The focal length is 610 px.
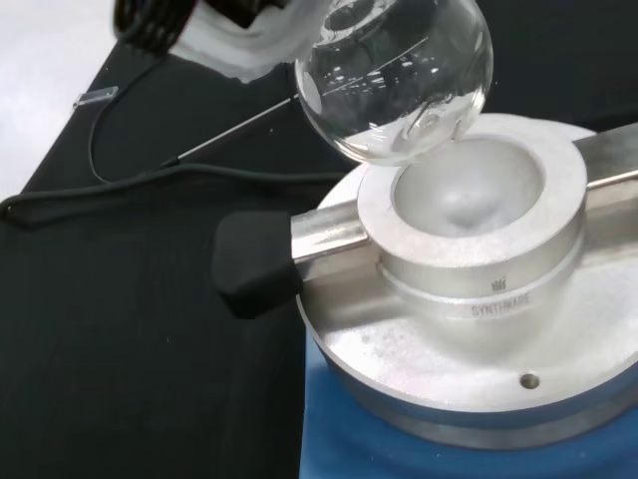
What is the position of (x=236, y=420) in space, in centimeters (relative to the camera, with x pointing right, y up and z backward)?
(-4.4, -9.3, -31.4)

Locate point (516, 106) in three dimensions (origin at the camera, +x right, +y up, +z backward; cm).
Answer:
(13.6, 9.4, -42.8)

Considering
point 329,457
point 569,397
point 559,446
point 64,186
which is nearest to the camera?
point 569,397

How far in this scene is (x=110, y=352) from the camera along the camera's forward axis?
0.373 meters

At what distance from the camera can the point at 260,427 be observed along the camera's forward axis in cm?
30.7

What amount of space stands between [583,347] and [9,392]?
33.4 centimetres

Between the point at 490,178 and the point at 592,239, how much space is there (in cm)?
4.1

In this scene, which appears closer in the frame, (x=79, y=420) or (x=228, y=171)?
(x=79, y=420)

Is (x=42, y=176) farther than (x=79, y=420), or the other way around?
(x=42, y=176)

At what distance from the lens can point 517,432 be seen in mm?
198

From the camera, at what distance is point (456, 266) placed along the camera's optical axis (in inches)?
7.53

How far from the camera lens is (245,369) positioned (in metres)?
0.335

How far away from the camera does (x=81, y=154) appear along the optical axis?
0.556m

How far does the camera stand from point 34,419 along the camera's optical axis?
0.354m

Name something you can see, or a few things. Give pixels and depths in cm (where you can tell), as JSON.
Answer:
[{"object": "round-bottom flask", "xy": [393, 84]}, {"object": "black handle knob", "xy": [254, 263], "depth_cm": 22.0}]

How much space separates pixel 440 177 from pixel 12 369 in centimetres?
30.5

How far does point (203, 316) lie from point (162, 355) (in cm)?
3.2

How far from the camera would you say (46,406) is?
1.175 feet
